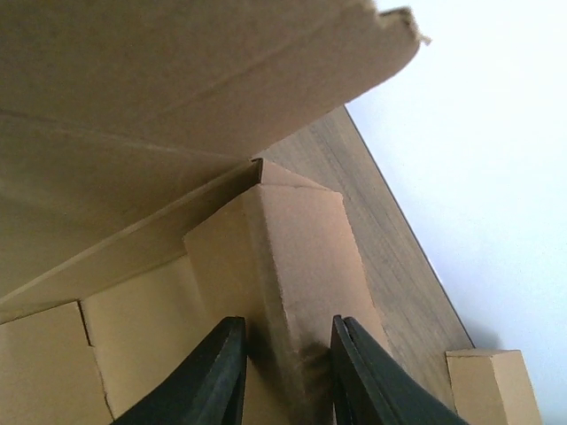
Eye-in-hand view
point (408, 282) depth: 47.2 cm.
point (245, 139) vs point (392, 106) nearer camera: Point (245, 139).
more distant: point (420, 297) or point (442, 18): Point (420, 297).
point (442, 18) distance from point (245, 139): 44.6 cm.
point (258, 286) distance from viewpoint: 8.5 cm.
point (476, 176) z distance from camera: 46.6 cm.
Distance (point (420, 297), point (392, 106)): 27.2 cm.
